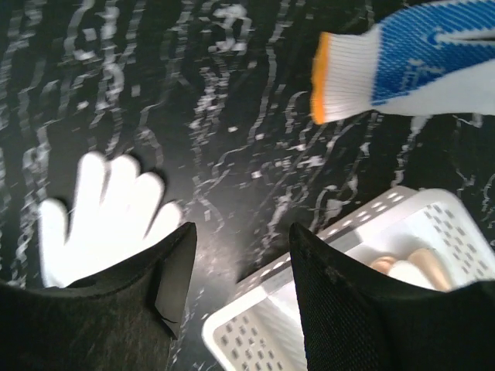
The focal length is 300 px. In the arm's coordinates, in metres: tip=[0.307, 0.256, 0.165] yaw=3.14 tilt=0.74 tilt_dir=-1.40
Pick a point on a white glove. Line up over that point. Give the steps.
White glove: at (116, 224)
Going straight down, the gripper lands at: (268, 188)
Offset right in the image ≈ -0.160 m
Offset up in the image ≈ -0.041 m
Image right, in the arm's axes = (cos(yaw), sin(yaw)) = (cos(3.14), sin(3.14)) = (-1.000, 0.002)
Image up, in the arm's axes = (-sin(yaw), cos(yaw)) = (-0.002, -1.000)
Move = offset right × image right + offset up × image up = -0.160 × (-1.000, 0.002) + (-0.041) × (-0.002, -1.000) = (0.160, 0.041) m
Goal = tip + move = (0.307, 0.256) + (0.160, 0.041) = (0.467, 0.297) m
Distance to move = √(0.160² + 0.041²) = 0.165 m
Lined up before moving (within 0.02 m)? 0.165 ≥ 0.02, so no
